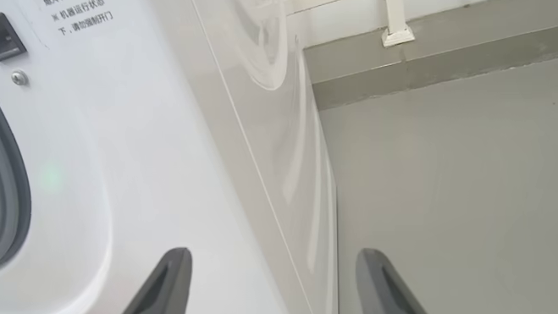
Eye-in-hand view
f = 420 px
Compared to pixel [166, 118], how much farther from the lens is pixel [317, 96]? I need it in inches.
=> ~30.7 in
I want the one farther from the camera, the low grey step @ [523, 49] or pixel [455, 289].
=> the low grey step @ [523, 49]
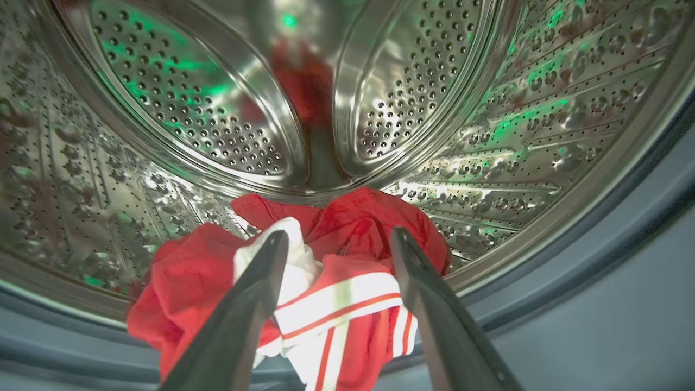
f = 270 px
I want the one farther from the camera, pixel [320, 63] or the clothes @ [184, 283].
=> pixel [320, 63]
